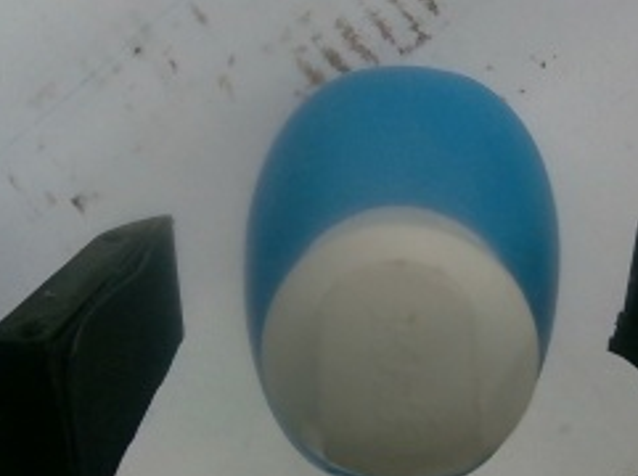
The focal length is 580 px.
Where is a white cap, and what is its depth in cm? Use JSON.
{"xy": [401, 347], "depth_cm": 5.8}
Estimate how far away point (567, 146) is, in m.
0.244
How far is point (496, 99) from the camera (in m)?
0.237
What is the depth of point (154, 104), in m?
0.255
